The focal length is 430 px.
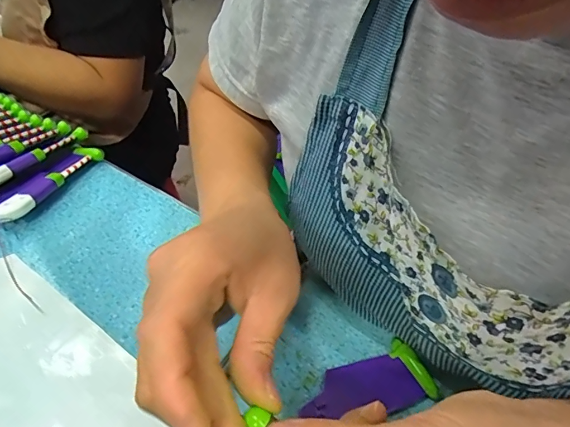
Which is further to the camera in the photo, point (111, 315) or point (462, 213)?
point (111, 315)

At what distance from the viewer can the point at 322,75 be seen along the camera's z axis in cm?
23.8

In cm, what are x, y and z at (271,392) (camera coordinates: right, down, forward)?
(-0.6, 7.1, 16.9)

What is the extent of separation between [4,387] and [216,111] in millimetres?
248

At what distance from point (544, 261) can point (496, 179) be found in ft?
0.136

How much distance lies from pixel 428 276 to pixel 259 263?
8.0cm

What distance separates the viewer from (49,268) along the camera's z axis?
328 millimetres

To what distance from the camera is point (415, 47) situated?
0.193m

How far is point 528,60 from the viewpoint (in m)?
0.163

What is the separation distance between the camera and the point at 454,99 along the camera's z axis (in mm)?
193

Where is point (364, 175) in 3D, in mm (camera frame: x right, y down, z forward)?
(43, -20, 231)

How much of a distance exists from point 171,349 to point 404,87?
154 mm

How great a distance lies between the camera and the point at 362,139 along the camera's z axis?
0.225 m

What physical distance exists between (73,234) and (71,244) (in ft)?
0.041

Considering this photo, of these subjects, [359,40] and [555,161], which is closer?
[555,161]

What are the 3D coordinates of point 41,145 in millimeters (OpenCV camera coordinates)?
(-234, -66, 411)

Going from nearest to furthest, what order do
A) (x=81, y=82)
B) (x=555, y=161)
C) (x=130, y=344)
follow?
(x=555, y=161) → (x=130, y=344) → (x=81, y=82)

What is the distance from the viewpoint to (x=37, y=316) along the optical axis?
294mm

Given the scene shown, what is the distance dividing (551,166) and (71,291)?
30.9 centimetres

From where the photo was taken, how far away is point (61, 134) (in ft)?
1.421

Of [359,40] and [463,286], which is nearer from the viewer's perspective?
[463,286]

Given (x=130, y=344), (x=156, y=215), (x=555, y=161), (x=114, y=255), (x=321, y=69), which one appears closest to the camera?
(x=555, y=161)

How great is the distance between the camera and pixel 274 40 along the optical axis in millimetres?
255
